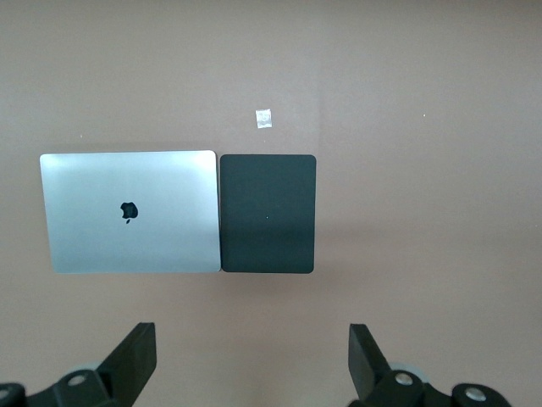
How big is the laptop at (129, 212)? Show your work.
True size: about 30.4 cm
Endpoints: (46, 214), (218, 210)
Size in the image = sqrt((218 - 46)^2 + (214 - 210)^2) = 172 px
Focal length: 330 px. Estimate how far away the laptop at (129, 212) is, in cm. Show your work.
Distance = focal length * true size / size in the image = 330 * 30.4 / 172 = 58.3 cm
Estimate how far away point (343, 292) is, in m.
0.59
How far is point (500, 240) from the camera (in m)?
0.56
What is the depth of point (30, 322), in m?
0.61
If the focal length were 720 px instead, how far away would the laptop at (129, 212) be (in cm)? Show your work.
Distance = focal length * true size / size in the image = 720 * 30.4 / 172 = 127.3 cm
